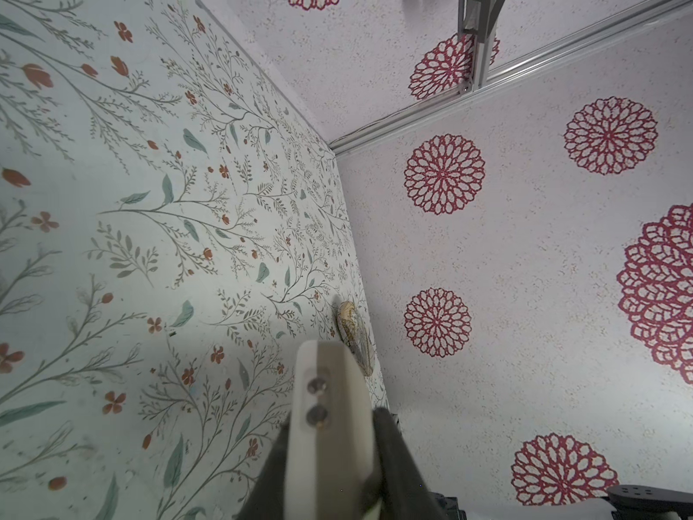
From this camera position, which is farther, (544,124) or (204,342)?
(544,124)

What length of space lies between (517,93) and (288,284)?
747 mm

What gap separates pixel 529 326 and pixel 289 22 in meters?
0.79

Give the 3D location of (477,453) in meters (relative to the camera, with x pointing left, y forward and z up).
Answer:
(-0.324, 0.733, -0.452)

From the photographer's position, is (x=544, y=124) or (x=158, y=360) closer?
(x=158, y=360)

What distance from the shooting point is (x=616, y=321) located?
656mm

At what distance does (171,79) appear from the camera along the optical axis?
0.30 metres

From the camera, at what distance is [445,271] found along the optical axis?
783 millimetres

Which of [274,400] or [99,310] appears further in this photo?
[274,400]

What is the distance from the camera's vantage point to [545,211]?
0.71 m

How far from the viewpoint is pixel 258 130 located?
456mm

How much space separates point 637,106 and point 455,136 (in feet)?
1.25

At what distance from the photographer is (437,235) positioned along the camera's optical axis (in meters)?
0.80

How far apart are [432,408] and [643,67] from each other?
2.934 ft

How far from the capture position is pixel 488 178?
760mm

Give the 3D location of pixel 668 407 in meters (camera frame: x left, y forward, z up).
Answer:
(-0.666, 0.620, -0.285)

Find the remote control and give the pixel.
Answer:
[332, 405]

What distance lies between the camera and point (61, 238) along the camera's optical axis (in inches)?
7.17
